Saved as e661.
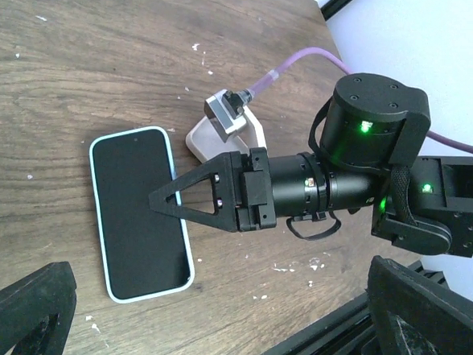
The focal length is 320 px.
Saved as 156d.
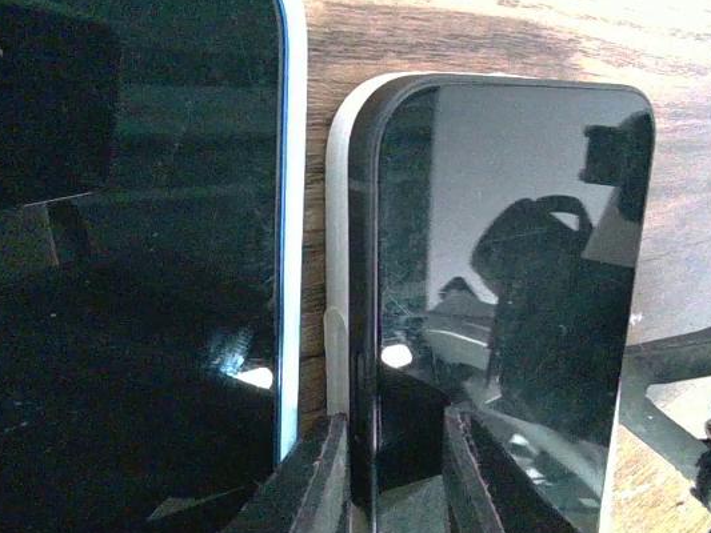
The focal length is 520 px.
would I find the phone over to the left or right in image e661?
left
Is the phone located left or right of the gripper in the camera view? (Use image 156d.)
right
